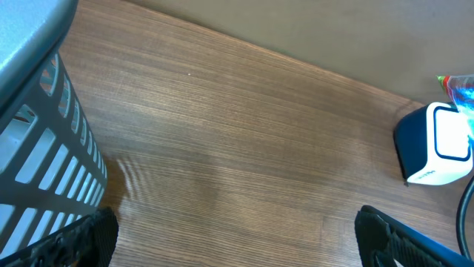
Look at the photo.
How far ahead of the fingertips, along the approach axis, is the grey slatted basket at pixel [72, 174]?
7.2 cm
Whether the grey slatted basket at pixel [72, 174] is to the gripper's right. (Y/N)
N
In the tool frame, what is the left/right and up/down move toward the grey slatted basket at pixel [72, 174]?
left 12.0 cm, down 3.1 cm
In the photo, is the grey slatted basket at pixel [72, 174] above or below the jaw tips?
above
